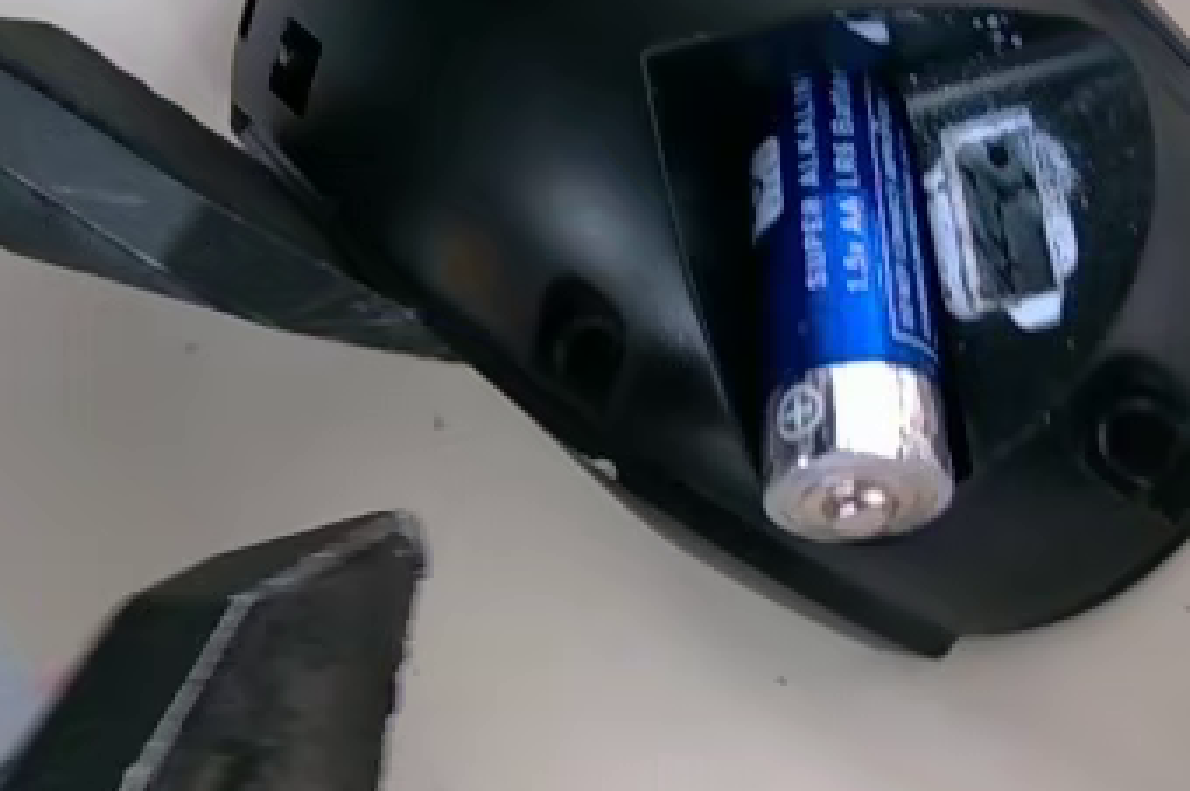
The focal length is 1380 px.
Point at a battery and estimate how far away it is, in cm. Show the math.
Position in the image: (852, 358)
Endpoints: (842, 70), (861, 538)
Span in pixels = sqrt((861 - 842)**2 + (538 - 70)**2) = 468 px
Real span ~ 4.0 cm
Distance = focal length * real span / span in pixels = 1380 * 4.0 / 468 = 11.8 cm
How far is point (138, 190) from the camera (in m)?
0.12
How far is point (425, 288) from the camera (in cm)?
12.8
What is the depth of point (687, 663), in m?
0.14
